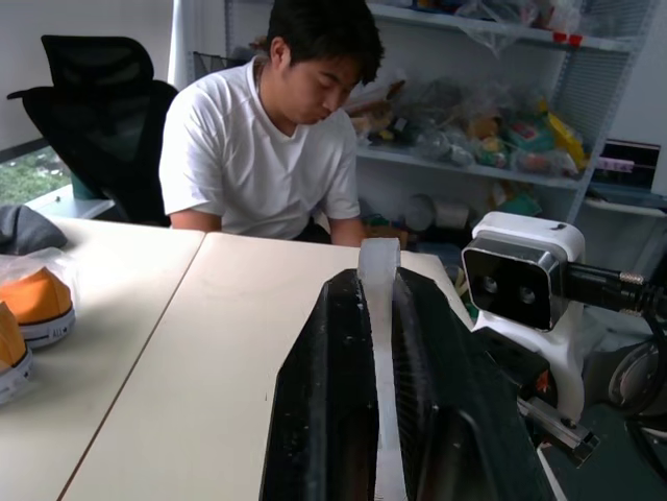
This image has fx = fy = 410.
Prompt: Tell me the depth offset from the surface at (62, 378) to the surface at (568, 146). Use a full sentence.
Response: In this image, the surface at (568, 146) is behind the surface at (62, 378) by roughly 1108 mm.

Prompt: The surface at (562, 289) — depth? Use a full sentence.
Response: The depth of the surface at (562, 289) is 172 mm.

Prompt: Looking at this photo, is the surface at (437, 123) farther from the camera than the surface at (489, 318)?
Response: Yes.

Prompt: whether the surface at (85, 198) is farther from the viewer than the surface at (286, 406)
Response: Yes.

